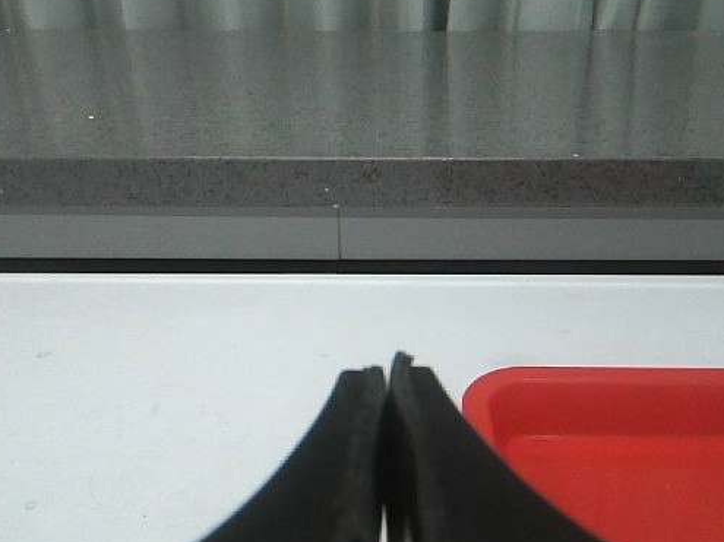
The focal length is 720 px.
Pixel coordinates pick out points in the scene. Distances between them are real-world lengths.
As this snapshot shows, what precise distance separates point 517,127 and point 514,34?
0.51 m

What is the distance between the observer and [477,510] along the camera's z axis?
0.08m

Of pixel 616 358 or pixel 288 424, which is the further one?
pixel 616 358

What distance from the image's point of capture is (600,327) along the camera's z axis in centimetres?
49.5

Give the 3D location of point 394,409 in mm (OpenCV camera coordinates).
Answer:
(5, 22, 114)

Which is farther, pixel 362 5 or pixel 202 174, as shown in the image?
pixel 362 5

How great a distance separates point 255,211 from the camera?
22.04 inches

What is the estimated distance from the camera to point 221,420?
41.7 cm

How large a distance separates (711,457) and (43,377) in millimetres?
392

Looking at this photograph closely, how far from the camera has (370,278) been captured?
568 mm

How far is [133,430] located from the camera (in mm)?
411

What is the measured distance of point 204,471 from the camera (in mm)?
380

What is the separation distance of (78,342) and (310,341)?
0.16 metres

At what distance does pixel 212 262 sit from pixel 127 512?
0.866ft

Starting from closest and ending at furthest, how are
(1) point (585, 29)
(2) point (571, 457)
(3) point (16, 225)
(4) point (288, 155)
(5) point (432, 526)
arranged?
(5) point (432, 526), (2) point (571, 457), (4) point (288, 155), (3) point (16, 225), (1) point (585, 29)

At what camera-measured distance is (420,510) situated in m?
0.08

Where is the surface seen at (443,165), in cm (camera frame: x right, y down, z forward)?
(6.1, -7.8, 52.7)

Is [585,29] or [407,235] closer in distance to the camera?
[407,235]

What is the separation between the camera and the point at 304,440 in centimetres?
9.6

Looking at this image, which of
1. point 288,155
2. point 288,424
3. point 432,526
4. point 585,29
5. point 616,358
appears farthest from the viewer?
point 585,29

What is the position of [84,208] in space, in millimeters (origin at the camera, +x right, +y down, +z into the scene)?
(-216, -49, 567)

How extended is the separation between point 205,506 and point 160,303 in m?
0.21
